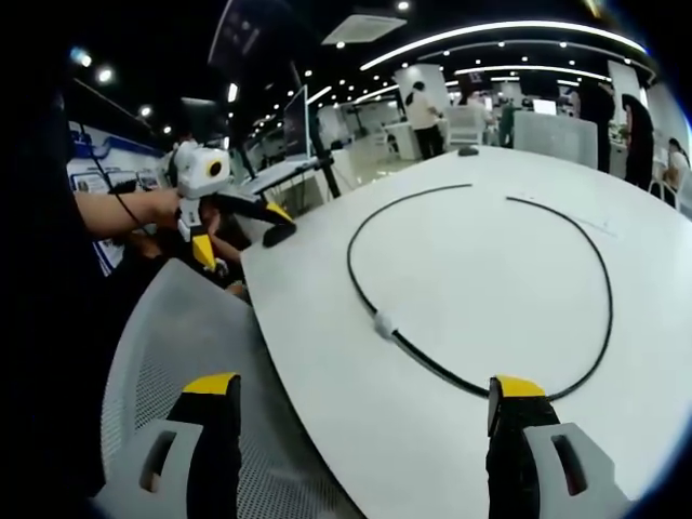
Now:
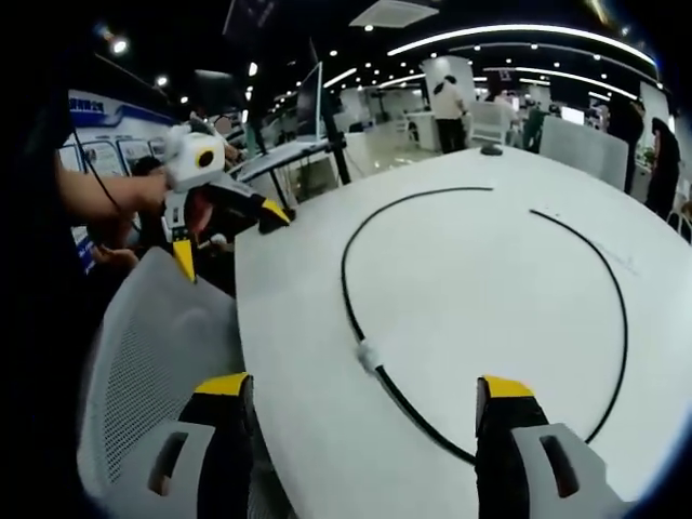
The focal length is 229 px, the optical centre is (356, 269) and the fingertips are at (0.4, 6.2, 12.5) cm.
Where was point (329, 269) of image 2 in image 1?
[335, 267]
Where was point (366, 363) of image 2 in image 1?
[383, 331]
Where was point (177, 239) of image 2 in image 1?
[196, 235]
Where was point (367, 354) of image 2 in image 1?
[382, 322]
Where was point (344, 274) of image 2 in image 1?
[351, 268]
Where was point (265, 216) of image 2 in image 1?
[270, 219]
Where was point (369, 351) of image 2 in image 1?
[383, 320]
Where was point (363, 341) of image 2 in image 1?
[377, 313]
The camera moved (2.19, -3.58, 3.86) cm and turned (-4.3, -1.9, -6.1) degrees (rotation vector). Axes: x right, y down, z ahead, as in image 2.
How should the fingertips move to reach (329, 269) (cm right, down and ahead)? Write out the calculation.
Match in image 1: (335, 267)
Lens distortion: small
Without the rotation = (335, 267) rotated by (4.3, 1.9, 6.1) degrees = (344, 248)
Disparity in y = 248 − 269 = -21 px
Pixels from centre = 248 − 269 = -21 px
Depth = (focal length × move down − pixels from centre × move ahead) / disparity = (229 × (-3.58) − (-21) × 3.86) / (-21) = (-819.82 − (-81.06)) / (-21) = -738.76 / (-21) = 35.2 cm
Right of the camera = (x − centre x) × depth / focal length = (329 − 356) × 35.2 / 229 = -4.2 cm
Down from the camera = (y − centre y) × depth / focal length = (269 − 269) × 35.2 / 229 = 0.0 cm
Offset = (right, down, depth) − fingertips = (-4.2, 0.0, 35.2) − (0.4, 6.2, 12.5) = (-4.6, -6.2, 22.7) cm
Between the fingers? no
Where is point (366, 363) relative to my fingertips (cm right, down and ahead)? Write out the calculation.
Match in image 1: (383, 331)
Lens distortion: too large to triangulate
Estimated depth ≈ 21.0 cm
Right of the camera ≈ 1.0 cm
Down from the camera ≈ 9.2 cm
Offset = (right, down, depth) − fingertips = (1.0, 9.2, 21.0) − (0.4, 6.2, 12.5) = (0.6, 3.0, 8.5) cm
Between the fingers? no
